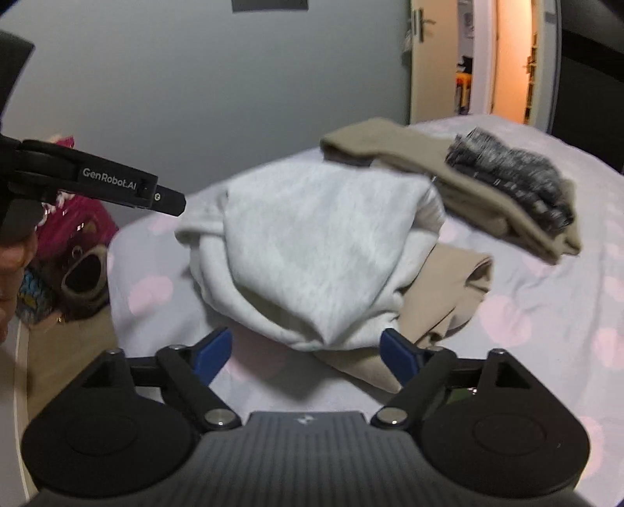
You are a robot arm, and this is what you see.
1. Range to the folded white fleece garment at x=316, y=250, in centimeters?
The camera is separated from the folded white fleece garment at x=316, y=250 by 20.6cm.
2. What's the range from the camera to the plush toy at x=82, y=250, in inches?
The plush toy at x=82, y=250 has a depth from the camera of 30.4in.
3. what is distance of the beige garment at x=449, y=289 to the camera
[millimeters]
The camera is separated from the beige garment at x=449, y=289 by 241mm.
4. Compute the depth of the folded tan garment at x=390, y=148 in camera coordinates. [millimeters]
Along the camera's viewing axis, the folded tan garment at x=390, y=148 is 452mm out.
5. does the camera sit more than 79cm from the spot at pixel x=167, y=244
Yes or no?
No.
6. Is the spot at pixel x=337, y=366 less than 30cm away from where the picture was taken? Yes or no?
Yes.
